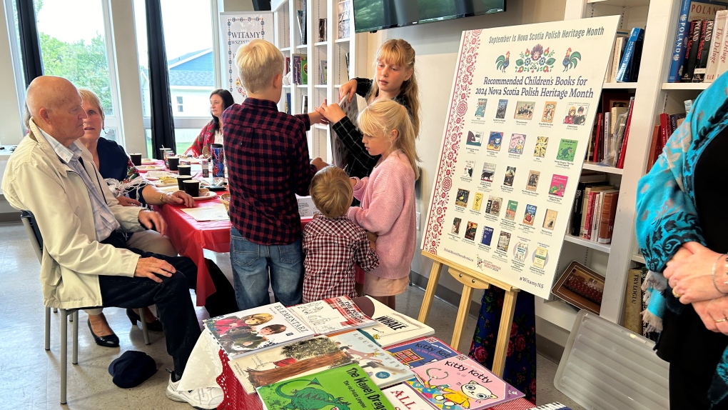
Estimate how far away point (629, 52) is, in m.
1.926
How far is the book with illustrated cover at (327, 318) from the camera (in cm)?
139.2
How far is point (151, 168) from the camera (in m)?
3.494
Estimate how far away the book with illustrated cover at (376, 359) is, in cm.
114.6
